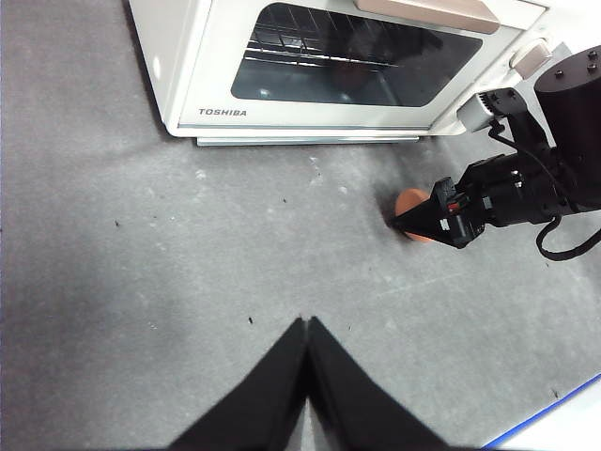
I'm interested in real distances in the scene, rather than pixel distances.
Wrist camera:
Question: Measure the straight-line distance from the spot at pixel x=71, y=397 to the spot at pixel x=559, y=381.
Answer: approximately 44.2cm

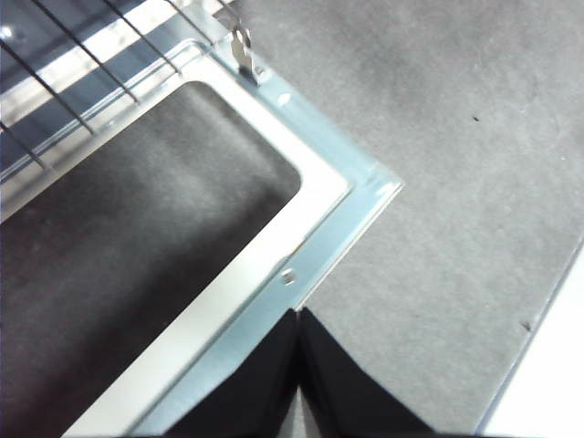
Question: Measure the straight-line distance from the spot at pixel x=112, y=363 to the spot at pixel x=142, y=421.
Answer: approximately 5.0cm

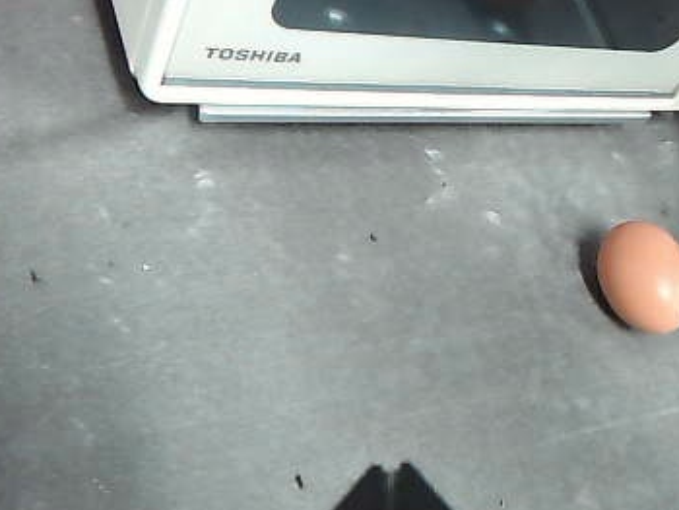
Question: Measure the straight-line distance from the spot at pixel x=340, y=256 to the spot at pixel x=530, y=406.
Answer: approximately 10.9cm

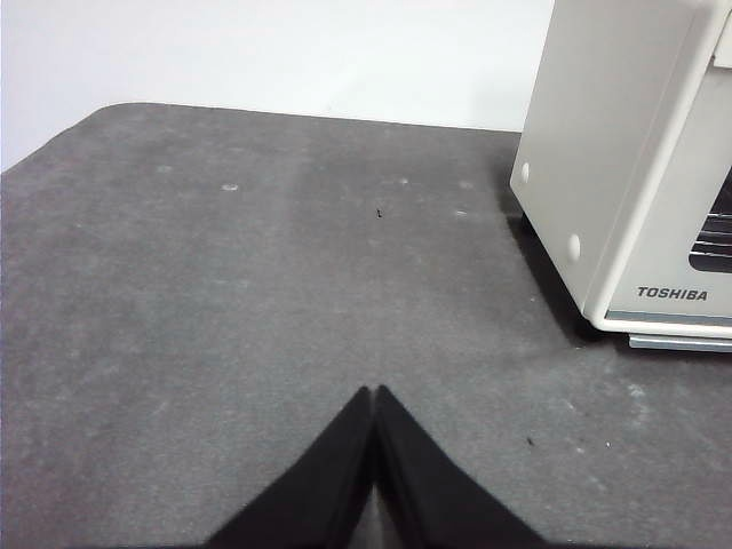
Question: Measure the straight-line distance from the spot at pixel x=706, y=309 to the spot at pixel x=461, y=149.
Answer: approximately 38.8cm

